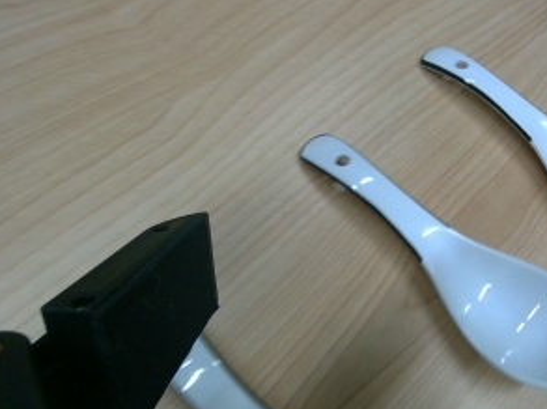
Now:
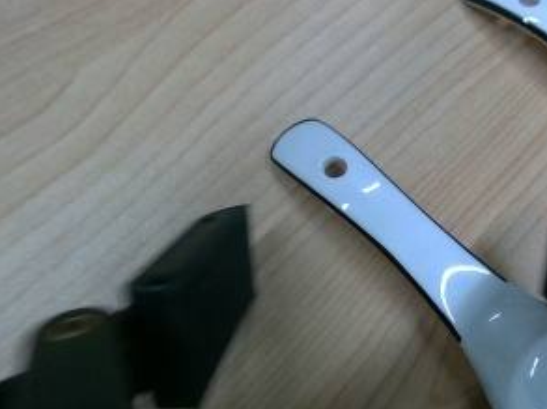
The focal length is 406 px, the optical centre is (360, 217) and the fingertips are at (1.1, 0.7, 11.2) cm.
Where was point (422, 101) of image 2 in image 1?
[396, 126]
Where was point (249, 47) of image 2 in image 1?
[283, 91]
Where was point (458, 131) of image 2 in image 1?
[419, 144]
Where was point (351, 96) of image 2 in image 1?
[350, 121]
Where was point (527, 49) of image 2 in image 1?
[462, 95]
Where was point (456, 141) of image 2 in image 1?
[418, 150]
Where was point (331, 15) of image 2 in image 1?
[336, 72]
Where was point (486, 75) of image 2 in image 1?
[436, 110]
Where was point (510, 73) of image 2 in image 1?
[452, 110]
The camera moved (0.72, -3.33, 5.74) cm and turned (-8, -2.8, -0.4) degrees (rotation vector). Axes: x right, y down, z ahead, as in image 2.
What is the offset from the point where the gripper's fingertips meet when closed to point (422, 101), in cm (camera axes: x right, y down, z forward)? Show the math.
Match in image 1: (396, 126)
Lens distortion: small
Without the rotation = (396, 126) rotated by (8, 2.8, 0.4) degrees = (419, 64)
Disparity in y = 64 - 101 = -37 px
Pixels from centre = 64 - 217 = -153 px
Depth = (focal length · move down - pixels from centre · move ahead) / disparity = (406 · (-3.33) - (-153) · 5.74) / (-37) = (-1351.98 - (-878.22)) / (-37) = -473.76 / (-37) = 12.8 cm
Right of the camera = (x - centre x) · depth / focal length = (422 - 360) · 12.8 / 406 = 2.0 cm
Down from the camera = (y - centre y) · depth / focal length = (101 - 217) · 12.8 / 406 = -3.7 cm
From the fingertips = (right, down, depth) - fingertips = (2.0, -3.7, 12.8) - (1.1, 0.7, 11.2) = (0.9, -4.4, 1.6) cm
Would closing now pinch that exact spot? no
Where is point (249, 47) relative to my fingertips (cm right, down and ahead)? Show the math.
Match in image 1: (283, 91)
Lens distortion: small
Without the rotation = (283, 91) rotated by (8, 2.8, 0.4) degrees = (301, 26)
Disparity in x = 301 - 249 = 52 px
Pixels from centre = 301 - 360 = -59 px
Depth = (focal length · move right - pixels from centre · move ahead) / disparity = (406 · 0.72 - (-59) · 5.74) / 52 = (292.32 - (-338.66)) / 52 = 630.98 / 52 = 12.1 cm
Right of the camera = (x - centre x) · depth / focal length = (249 - 360) · 12.1 / 406 = -3.3 cm
Down from the camera = (y - centre y) · depth / focal length = (47 - 217) · 12.1 / 406 = -5.1 cm
From the fingertips = (right, down, depth) - fingertips = (-3.3, -5.1, 12.1) - (1.1, 0.7, 11.2) = (-4.4, -5.8, 0.9) cm
Would closing now pinch that exact spot? no
